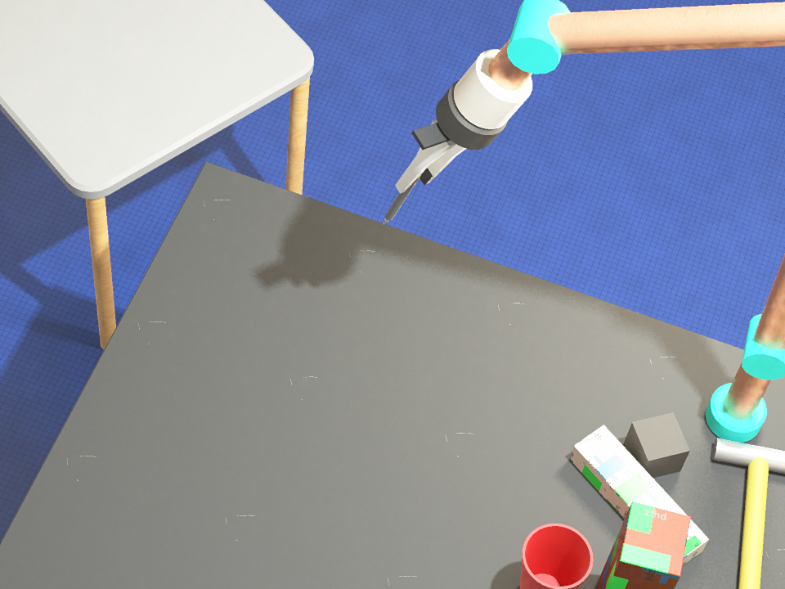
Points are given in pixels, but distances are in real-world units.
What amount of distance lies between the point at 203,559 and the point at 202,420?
0.600ft

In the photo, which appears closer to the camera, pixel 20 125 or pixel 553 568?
pixel 553 568

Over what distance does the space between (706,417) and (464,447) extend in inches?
12.04

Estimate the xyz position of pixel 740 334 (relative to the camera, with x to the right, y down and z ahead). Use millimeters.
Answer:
(596, 69, 3161)

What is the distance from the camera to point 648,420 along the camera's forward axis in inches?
87.53

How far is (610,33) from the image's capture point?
5.872ft

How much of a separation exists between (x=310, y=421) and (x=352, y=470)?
83 mm

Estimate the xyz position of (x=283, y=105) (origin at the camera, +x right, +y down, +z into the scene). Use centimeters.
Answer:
(-19.8, -34.3, 334.9)

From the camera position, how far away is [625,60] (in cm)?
347.0

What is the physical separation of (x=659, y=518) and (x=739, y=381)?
0.910ft

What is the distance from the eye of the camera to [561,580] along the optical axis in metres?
2.150

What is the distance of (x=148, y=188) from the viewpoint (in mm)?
3226

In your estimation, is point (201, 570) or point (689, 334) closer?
point (201, 570)

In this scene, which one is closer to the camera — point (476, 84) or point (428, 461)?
point (476, 84)

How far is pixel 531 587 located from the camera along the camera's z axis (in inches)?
81.47

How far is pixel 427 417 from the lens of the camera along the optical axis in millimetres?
2263

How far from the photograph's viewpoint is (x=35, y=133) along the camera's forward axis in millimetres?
2701
